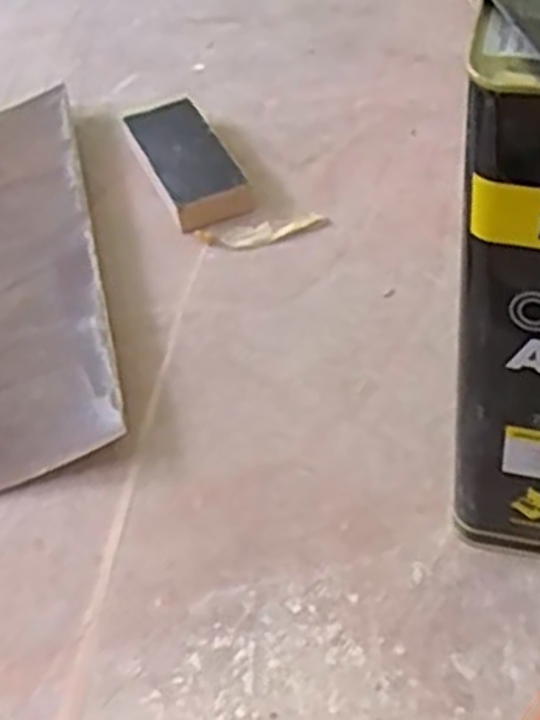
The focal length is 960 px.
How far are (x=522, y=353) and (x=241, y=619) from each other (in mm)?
180

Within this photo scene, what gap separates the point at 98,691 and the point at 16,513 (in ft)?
0.348

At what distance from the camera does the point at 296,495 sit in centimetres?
47.9

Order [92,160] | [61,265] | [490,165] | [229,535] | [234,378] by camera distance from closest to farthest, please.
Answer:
[490,165] → [229,535] → [234,378] → [61,265] → [92,160]

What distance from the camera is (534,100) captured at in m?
0.271

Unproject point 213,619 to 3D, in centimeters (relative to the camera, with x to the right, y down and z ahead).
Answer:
(-2.4, 11.5, 43.6)

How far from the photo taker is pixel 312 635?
42.6 centimetres

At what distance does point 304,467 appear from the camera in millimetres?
490

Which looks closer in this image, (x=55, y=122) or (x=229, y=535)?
(x=229, y=535)

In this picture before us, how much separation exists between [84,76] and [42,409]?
1.283ft

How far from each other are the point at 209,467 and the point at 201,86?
1.298 feet

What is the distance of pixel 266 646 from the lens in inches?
16.72

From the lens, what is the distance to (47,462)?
49.9cm

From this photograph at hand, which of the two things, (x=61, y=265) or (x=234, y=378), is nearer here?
(x=234, y=378)

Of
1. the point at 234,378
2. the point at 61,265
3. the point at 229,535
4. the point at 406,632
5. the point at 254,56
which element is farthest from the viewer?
the point at 254,56

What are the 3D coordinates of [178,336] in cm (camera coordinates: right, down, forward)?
(-5.3, -1.4, 56.5)

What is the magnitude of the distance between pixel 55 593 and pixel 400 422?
19.0cm

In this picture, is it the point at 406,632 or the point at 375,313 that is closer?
the point at 406,632

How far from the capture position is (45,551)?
474 mm

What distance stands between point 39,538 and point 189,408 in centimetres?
10.2

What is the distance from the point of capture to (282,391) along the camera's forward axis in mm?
526

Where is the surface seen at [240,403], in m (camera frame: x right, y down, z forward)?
(-0.016, 0.023, 0.524)

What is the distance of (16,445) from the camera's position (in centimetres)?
51.0
